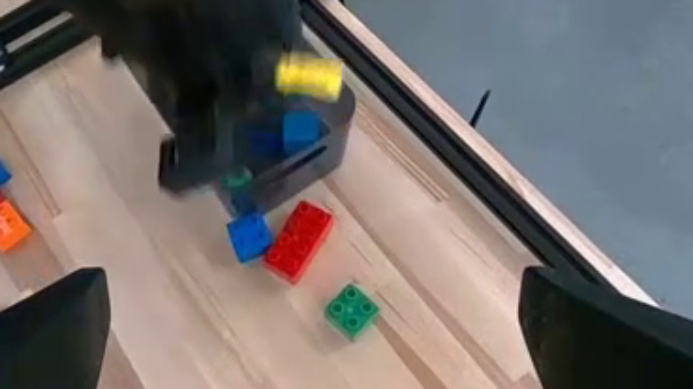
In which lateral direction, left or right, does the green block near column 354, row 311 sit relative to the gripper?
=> Hmm, right.
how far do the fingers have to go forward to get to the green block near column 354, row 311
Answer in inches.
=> Roughly 12.5 in.
